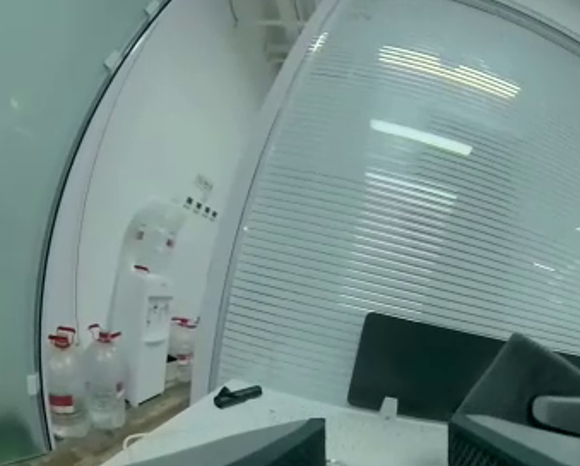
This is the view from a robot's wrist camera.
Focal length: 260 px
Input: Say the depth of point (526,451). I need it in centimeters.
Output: 3 cm
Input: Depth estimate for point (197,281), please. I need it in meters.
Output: 2.68 m
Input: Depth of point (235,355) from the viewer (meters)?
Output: 0.68 m
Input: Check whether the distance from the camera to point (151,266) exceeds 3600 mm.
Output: No
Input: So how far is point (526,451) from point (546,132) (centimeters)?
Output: 102 cm
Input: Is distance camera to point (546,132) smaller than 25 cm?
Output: No
